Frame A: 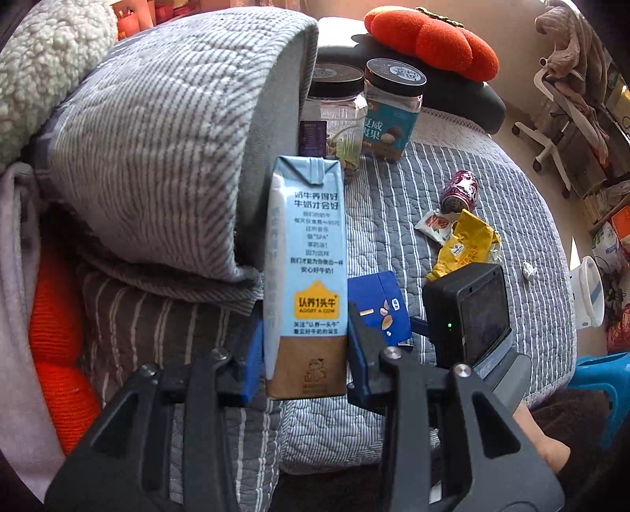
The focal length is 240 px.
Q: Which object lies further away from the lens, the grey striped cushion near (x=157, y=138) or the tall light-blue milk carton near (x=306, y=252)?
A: The tall light-blue milk carton
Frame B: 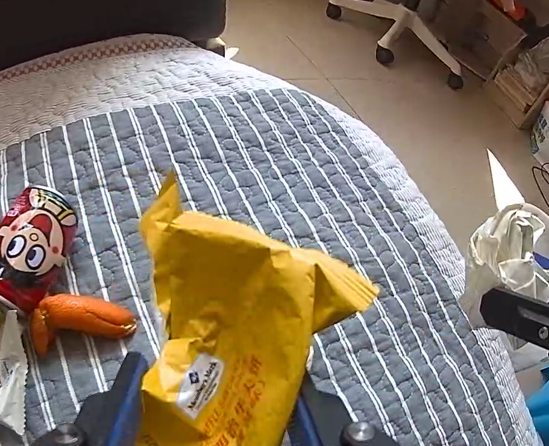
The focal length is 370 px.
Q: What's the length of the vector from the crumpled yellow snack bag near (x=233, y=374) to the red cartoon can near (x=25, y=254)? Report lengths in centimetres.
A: 16.9 cm
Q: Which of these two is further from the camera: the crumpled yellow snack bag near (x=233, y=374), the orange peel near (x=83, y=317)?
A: The orange peel
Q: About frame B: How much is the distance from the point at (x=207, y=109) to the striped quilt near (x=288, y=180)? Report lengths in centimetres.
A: 10.7 cm
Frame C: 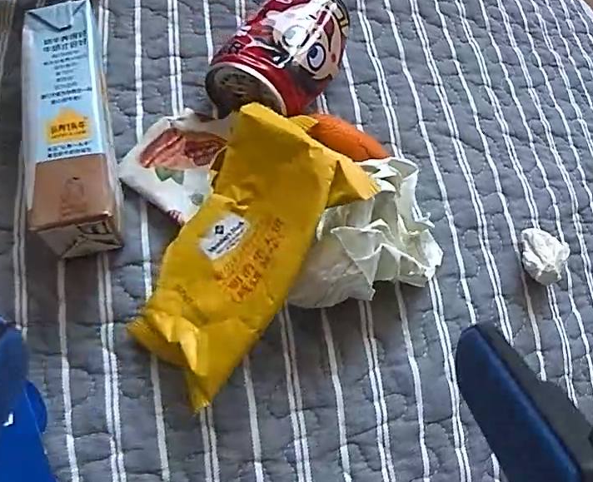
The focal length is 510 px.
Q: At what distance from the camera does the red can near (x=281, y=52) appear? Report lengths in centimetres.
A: 24.1 cm
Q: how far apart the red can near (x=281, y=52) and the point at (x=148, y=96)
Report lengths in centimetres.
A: 8.1 cm
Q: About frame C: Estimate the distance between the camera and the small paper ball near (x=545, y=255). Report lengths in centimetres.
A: 28.1 cm
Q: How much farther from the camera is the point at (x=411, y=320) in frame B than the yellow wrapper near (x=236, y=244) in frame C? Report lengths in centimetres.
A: 6.1 cm
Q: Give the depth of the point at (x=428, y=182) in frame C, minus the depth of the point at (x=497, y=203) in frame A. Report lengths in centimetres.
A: -6.5 cm
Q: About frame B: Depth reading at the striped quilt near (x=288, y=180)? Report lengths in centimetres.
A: 33.5 cm
